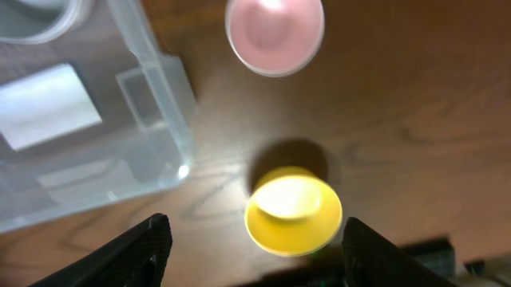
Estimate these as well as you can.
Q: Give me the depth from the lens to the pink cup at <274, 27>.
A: 10.9 inches
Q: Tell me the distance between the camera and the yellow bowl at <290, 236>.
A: 14.1 inches
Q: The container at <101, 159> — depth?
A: 13.1 inches
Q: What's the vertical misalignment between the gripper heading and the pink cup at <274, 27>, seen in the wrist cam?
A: Up: 2.7 inches
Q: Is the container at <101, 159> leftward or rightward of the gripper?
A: Left
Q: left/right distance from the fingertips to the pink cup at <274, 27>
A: Right: 0.8 inches
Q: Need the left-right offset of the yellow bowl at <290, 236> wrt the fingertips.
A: Right: 2.0 inches
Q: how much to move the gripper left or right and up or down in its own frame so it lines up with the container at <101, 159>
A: Left: 7.8 inches; down: 3.4 inches
